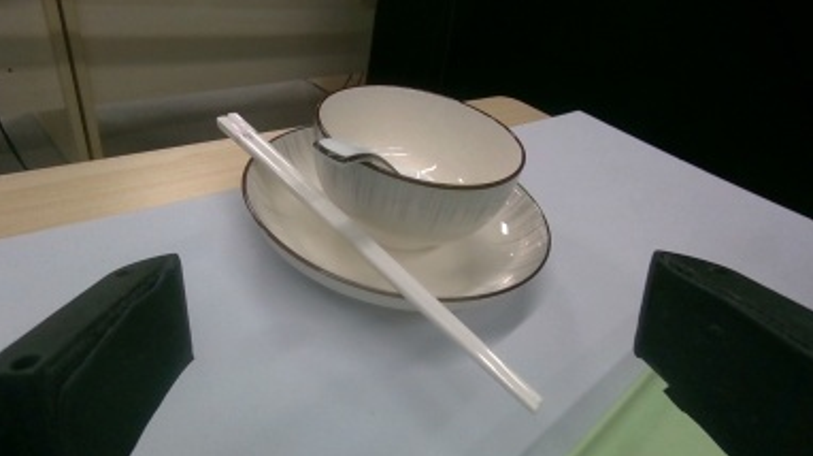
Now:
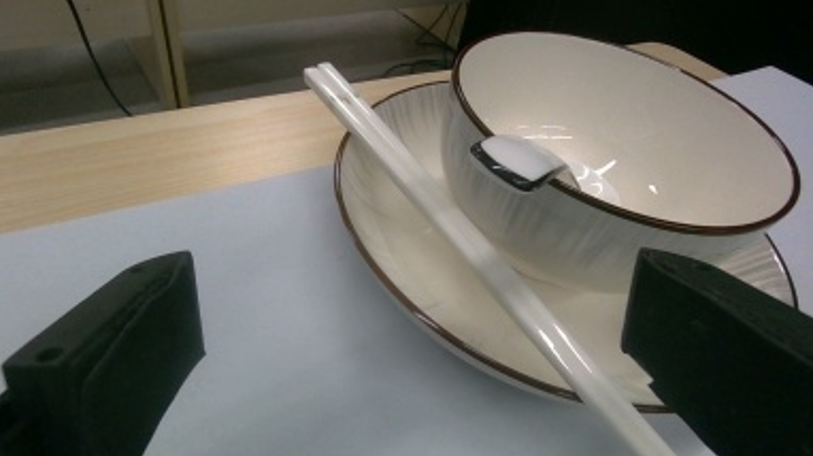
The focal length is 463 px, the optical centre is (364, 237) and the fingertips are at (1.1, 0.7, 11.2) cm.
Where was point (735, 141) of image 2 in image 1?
[496, 140]
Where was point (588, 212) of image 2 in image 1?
[393, 181]
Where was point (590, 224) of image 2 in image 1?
[396, 190]
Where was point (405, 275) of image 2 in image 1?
[301, 250]
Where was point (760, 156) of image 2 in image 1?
[506, 145]
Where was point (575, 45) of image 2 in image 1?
[398, 93]
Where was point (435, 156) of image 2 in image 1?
[313, 170]
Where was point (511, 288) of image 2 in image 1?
[361, 239]
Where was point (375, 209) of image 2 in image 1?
[275, 210]
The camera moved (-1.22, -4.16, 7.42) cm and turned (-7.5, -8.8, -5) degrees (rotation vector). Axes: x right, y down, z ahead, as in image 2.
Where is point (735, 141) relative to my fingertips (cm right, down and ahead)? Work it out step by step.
In image 1: (496, 140)
Lens distortion: small
With the camera's turn undone = (496, 140) rotated by (7.5, 8.8, 5) degrees = (596, 83)
Disparity in x = 596 - 735 = -139 px
Pixels from centre = 596 - 364 = 232 px
Depth = (focal length × move right - pixels from centre × move ahead) / disparity = (463 × (-1.22) - 232 × 7.42) / (-139) = (-564.86 - 1721.44) / (-139) = -2286.3 / (-139) = 16.4 cm
Right of the camera ≈ 13.3 cm
Down from the camera ≈ -3.4 cm
From the fingertips = (right, down, depth) - fingertips = (13.3, -3.4, 16.4) - (1.1, 0.7, 11.2) = (12.2, -4.1, 5.2) cm
Between the fingers? no
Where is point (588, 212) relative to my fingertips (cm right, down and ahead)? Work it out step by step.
In image 1: (393, 181)
Lens distortion: small
With the camera's turn undone = (393, 181) rotated by (7.5, 8.8, 5) degrees = (475, 122)
Disparity in x = 475 - 588 = -113 px
Pixels from centre = 475 - 364 = 111 px
Depth = (focal length × move right - pixels from centre × move ahead) / disparity = (463 × (-1.22) - 111 × 7.42) / (-113) = (-564.86 - 823.62) / (-113) = -1388.48 / (-113) = 12.3 cm
Right of the camera = (x - centre x) × depth / focal length = (588 - 364) × 12.3 / 463 = 6.0 cm
Down from the camera = (y - centre y) × depth / focal length = (212 - 237) × 12.3 / 463 = -0.7 cm
From the fingertips = (right, down, depth) - fingertips = (6.0, -0.7, 12.3) - (1.1, 0.7, 11.2) = (4.9, -1.4, 1.1) cm
Between the fingers? maybe
